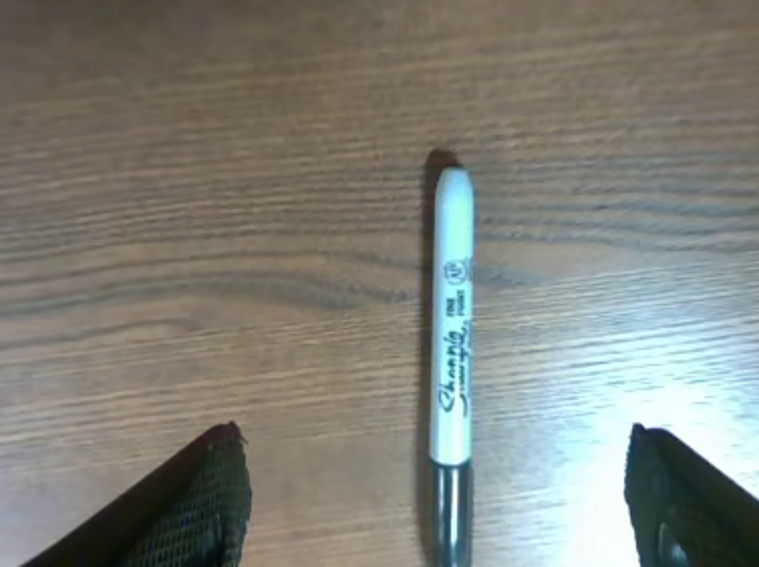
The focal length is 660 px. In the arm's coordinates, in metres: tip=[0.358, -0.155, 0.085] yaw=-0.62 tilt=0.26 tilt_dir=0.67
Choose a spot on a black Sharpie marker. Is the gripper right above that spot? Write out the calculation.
Black Sharpie marker: at (453, 204)
Going straight down, the gripper lands at: (417, 280)
Error right in the picture ≈ 0.010 m
Error up in the picture ≈ 0.023 m
Picture right, in the arm's axes = (cos(yaw), sin(yaw)) = (cos(-0.62), sin(-0.62)) = (0.814, -0.581)
Picture up, in the arm's axes = (-sin(yaw), cos(yaw)) = (0.581, 0.814)
Move = error right × picture right + error up × picture up = 0.010 × (0.814, -0.581) + 0.023 × (0.581, 0.814) = (0.022, 0.013) m
New position = tip + move = (0.358, -0.155) + (0.022, 0.013) = (0.380, -0.142) m
Length of the move = √(0.022² + 0.013²) = 0.026 m
Lined up (within 0.02 m)? 0.026 ≥ 0.02, so no
